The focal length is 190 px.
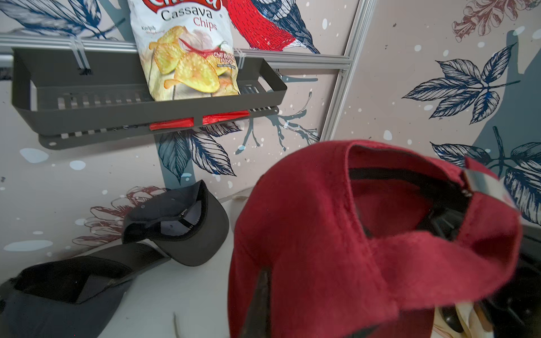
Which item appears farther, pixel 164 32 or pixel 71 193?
pixel 71 193

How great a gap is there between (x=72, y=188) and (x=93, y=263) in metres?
0.162

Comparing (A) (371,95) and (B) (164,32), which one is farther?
(A) (371,95)

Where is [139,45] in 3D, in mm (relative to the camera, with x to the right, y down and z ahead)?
(-208, -185, 298)

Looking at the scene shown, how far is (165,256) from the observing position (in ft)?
1.458

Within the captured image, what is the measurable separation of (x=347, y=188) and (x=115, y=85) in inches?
16.53

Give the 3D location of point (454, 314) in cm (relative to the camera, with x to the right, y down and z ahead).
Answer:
(42.0, 31.2, 44.2)

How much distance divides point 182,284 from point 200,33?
48.4 centimetres

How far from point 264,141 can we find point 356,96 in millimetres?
387

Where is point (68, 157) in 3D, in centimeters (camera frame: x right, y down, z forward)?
(-41.8, -2.1, 38.9)

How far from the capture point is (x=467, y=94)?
492 mm

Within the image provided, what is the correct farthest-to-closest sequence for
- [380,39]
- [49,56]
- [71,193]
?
[380,39], [71,193], [49,56]

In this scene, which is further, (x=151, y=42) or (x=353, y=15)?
(x=353, y=15)

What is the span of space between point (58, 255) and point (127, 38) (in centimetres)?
50.0

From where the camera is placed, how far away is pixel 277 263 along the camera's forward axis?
79mm

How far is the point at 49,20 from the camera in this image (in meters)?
0.288

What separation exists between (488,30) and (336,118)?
1.447ft

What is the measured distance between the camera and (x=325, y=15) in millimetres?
575

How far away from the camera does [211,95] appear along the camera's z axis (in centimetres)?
32.8

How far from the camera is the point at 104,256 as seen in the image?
0.425 metres

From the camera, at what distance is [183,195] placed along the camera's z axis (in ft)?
1.832

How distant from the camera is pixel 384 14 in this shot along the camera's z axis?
0.584 meters

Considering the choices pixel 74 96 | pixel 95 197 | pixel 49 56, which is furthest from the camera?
pixel 95 197
